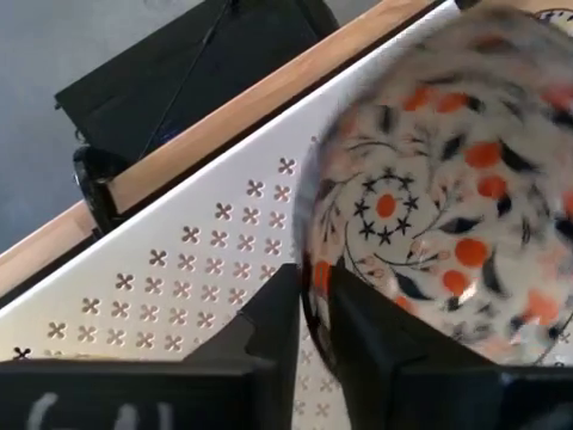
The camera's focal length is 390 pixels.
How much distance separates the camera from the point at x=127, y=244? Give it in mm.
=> 150 mm.
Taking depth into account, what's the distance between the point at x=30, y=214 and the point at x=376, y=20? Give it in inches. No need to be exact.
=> Roughly 42 in.
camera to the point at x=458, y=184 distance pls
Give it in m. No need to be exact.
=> Its depth is about 0.12 m.
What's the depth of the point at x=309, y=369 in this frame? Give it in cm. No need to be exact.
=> Around 16 cm.
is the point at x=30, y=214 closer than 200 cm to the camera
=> Yes.
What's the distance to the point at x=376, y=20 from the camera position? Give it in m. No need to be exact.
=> The camera is 0.31 m from the point at x=376, y=20.
